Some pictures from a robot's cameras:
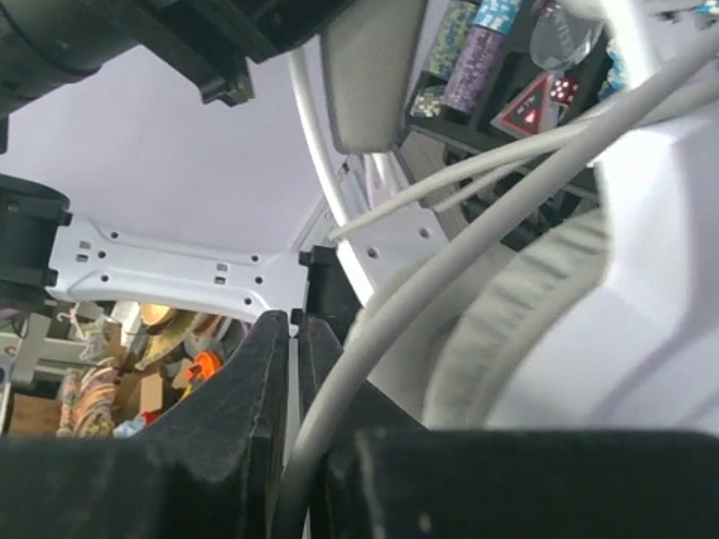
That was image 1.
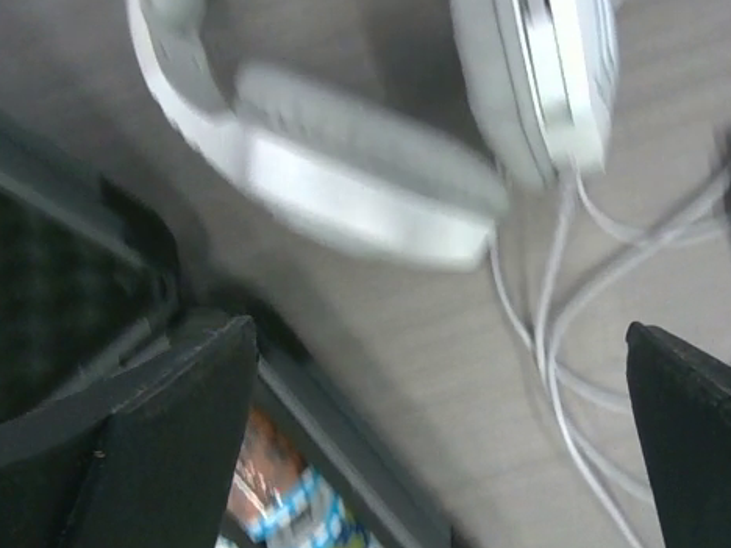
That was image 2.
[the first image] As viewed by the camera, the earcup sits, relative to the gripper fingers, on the right.
